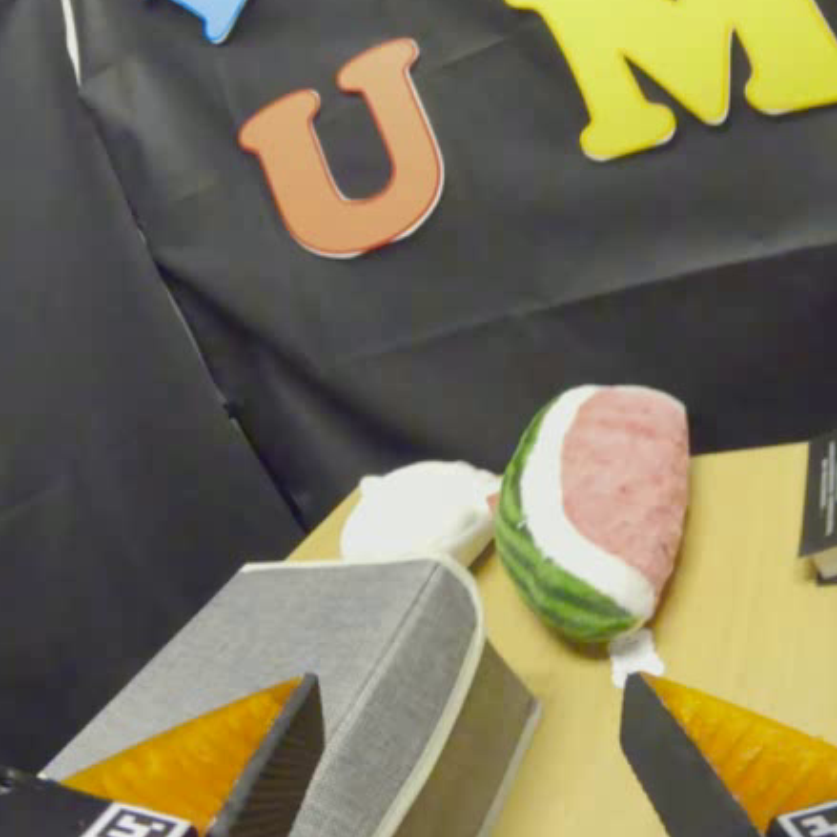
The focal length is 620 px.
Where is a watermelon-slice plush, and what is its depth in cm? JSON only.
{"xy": [595, 481], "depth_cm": 46.3}
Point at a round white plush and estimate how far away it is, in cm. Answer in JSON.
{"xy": [418, 515], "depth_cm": 57.6}
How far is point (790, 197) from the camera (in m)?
0.591
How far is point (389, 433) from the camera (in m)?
0.981
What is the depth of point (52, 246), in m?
0.824
